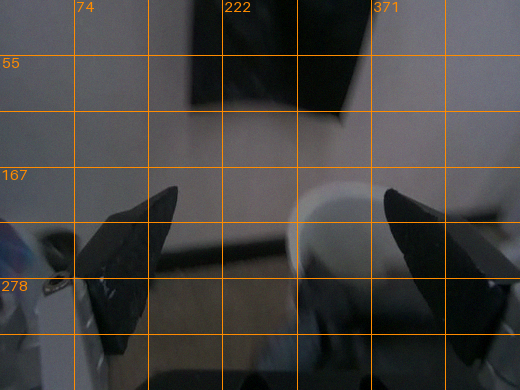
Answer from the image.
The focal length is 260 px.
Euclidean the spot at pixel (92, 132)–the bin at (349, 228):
43.9 centimetres
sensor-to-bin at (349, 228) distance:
40.9 centimetres
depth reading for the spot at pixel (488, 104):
70.5 centimetres
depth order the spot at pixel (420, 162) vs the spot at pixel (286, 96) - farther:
the spot at pixel (420, 162)
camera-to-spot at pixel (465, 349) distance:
7.9 centimetres
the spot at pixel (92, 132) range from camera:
44.5 centimetres
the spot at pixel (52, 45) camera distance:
38.1 centimetres
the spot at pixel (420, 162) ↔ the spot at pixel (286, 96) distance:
45.5 centimetres
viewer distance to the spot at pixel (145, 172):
50.3 centimetres
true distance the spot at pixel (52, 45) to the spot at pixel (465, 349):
51.2 centimetres
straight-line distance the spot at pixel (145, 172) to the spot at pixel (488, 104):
87.2 centimetres
